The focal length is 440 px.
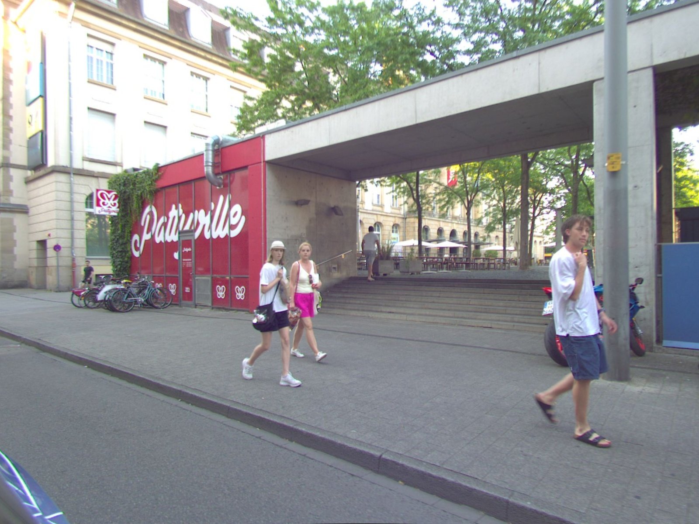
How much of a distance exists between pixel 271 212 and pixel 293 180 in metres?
1.31

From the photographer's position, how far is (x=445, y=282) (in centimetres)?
1251

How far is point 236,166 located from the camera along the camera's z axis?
1318cm

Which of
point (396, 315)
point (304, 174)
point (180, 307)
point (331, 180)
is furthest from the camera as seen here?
point (180, 307)

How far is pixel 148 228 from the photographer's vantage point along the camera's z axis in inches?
672

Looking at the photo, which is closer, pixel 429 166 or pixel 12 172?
pixel 429 166

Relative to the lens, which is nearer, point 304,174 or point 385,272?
point 304,174

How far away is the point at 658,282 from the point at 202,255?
12.6 metres

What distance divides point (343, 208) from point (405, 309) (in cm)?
529

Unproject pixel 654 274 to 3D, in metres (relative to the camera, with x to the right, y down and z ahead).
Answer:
(4.45, 0.17, 6.22)

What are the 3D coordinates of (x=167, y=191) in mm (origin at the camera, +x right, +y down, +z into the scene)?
(-6604, -2483, 16104)

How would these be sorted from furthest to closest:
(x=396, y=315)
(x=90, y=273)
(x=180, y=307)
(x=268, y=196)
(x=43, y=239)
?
1. (x=43, y=239)
2. (x=90, y=273)
3. (x=180, y=307)
4. (x=268, y=196)
5. (x=396, y=315)

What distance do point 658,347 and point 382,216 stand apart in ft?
146

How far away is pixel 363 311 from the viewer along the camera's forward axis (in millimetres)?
11426

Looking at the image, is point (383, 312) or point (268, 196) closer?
point (383, 312)

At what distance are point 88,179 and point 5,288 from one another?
9093 mm

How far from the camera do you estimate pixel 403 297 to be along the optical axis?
11.6m

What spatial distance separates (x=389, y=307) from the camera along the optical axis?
11.3 metres

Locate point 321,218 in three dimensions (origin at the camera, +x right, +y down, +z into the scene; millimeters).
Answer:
(-897, -1329, 13928)

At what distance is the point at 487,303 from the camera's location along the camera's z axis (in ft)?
33.1

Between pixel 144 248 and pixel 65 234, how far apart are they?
12985 mm

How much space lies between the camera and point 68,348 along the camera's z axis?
325 inches

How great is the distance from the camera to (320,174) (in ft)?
45.8
